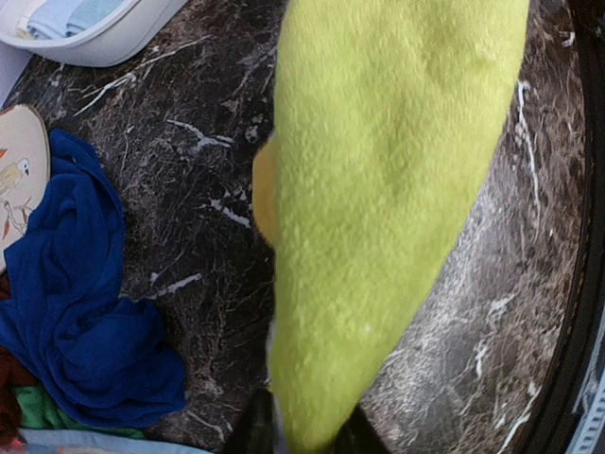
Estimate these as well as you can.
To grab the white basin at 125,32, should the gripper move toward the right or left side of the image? Left
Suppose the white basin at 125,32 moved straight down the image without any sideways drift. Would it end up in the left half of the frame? Yes
